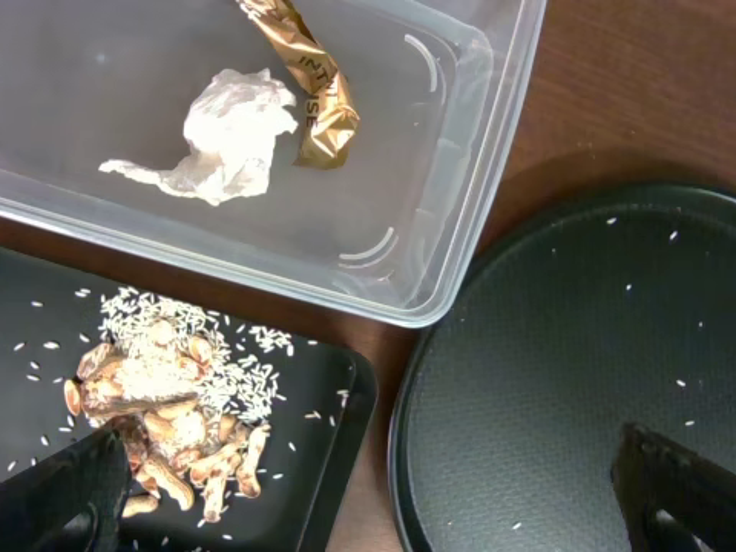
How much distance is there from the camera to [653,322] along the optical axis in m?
0.352

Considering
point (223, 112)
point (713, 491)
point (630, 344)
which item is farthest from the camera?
point (630, 344)

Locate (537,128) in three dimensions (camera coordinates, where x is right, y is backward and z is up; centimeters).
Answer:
(11.5, -33.7, 10.1)

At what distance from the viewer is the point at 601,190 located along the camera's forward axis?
331 mm

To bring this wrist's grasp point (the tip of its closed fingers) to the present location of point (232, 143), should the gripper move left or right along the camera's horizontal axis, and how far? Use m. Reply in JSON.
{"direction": "left", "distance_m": 0.072}

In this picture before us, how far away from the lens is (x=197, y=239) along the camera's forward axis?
1.019 ft

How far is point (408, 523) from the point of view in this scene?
34.0cm

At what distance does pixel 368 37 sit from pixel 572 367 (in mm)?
262

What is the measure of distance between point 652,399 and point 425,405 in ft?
0.554

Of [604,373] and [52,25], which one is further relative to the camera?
[604,373]

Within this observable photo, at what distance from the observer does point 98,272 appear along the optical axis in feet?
1.026

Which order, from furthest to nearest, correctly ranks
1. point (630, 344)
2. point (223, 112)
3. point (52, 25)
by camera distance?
point (630, 344) > point (52, 25) > point (223, 112)

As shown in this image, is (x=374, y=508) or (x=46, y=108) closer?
(x=46, y=108)

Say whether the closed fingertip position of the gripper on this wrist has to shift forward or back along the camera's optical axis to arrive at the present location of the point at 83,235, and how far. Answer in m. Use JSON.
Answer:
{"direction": "forward", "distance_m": 0.127}

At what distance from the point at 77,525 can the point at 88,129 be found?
0.286m

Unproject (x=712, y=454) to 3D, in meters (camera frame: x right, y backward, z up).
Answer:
(0.258, -0.365, -0.134)

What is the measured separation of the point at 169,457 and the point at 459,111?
291 millimetres

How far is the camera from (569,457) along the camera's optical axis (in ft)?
1.164

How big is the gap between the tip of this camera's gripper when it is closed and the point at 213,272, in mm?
215

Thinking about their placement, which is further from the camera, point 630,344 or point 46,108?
point 630,344

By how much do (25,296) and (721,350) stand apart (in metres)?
0.476

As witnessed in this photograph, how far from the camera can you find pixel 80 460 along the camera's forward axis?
81 millimetres

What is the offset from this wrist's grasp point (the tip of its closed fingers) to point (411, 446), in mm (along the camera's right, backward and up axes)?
(30, -248, -84)

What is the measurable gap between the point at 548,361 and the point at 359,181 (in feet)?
0.593

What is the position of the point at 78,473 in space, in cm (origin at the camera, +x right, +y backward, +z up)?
(-4.7, -8.0, -3.2)

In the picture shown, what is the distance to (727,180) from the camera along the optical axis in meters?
0.354

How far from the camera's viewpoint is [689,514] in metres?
0.073
